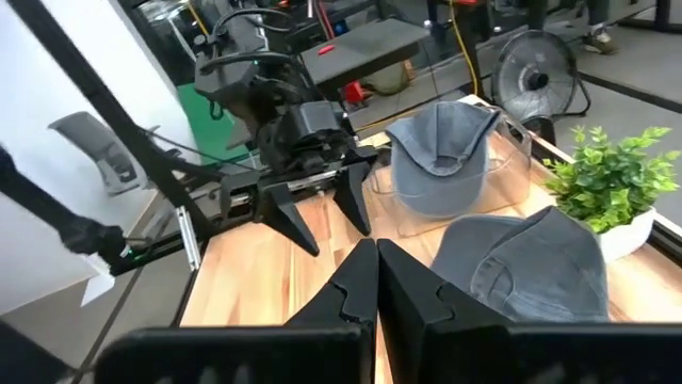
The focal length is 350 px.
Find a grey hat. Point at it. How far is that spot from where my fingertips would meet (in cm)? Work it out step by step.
Where the fingertips would meet: at (381, 252), depth ≈ 10.9 cm
Grey hat: at (526, 266), depth ≈ 43.1 cm
Forward = object depth - fingertip depth = 43.1 - 10.9 = 32.2 cm
Right of the fingertips ≈ 21.3 cm
Down from the fingertips ≈ 7.2 cm
Total distance = sqrt(forward^2 + right^2 + down^2) = sqrt(32.2^2 + 21.3^2 + 7.2^2) = 39.3 cm
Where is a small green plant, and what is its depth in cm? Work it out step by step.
Location: (607, 187)
Opposite edges: (612, 143), (612, 227)
Size in the image = 227 - 143 = 84 px
Real size ≈ 9.0 cm
Depth = focal length * real size / size in the image = 350 * 9.0 / 84 = 37.5 cm
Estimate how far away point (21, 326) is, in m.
2.662
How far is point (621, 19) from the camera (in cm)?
286.4
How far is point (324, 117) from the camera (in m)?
0.331
